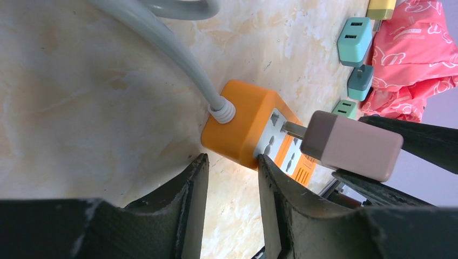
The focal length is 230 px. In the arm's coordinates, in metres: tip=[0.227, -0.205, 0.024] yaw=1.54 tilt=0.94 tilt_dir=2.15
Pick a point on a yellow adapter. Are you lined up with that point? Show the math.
Yellow adapter: pixel (242, 138)
Going straight down, the gripper lands at: (232, 159)
Error right in the image ≈ -0.005 m (measured parallel to the ground, though from here the point appears right of the landing spot)
Error up in the image ≈ 0.020 m
Image right, in the arm's axes = (cos(yaw), sin(yaw)) = (cos(1.54), sin(1.54)) = (0.031, 1.000)
Image up, in the arm's axes = (-sin(yaw), cos(yaw)) = (-1.000, 0.031)
Move = error right × image right + error up × image up = -0.005 × (0.031, 1.000) + 0.020 × (-1.000, 0.031) = (-0.020, -0.004) m
New position = tip + move = (0.227, -0.205) + (-0.020, -0.004) = (0.207, -0.209) m
Length of the move = √((-0.020)² + (-0.004)²) = 0.02040 m
Lined up (within 0.02 m)? 0.02040 ≥ 0.02, so no
